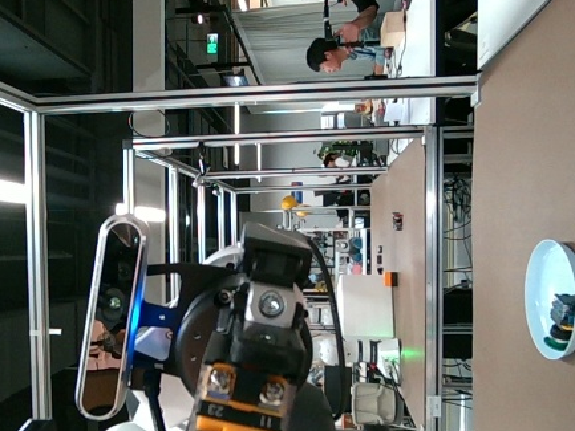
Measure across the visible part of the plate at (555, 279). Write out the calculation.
Physical size ≈ 17.3 cm
Edges: (557, 242), (557, 358)
Size in pixels = 358 - 242 = 116 px
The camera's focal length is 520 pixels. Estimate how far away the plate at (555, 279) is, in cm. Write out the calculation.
Distance = focal length * physical size / size in pixels = 520 * 17.3 / 116 = 77.6 cm
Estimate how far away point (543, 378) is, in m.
0.857
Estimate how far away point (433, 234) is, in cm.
193.5
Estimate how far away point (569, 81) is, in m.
0.758
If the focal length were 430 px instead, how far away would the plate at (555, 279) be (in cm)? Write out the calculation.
Distance = focal length * physical size / size in pixels = 430 * 17.3 / 116 = 64.1 cm
